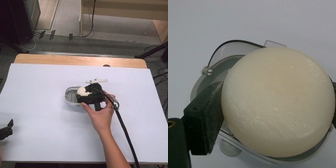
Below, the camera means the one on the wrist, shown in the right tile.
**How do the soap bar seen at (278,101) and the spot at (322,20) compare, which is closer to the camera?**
soap bar seen at (278,101)

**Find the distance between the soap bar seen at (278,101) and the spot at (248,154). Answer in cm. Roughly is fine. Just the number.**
11

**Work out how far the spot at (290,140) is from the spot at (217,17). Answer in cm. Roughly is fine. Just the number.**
26

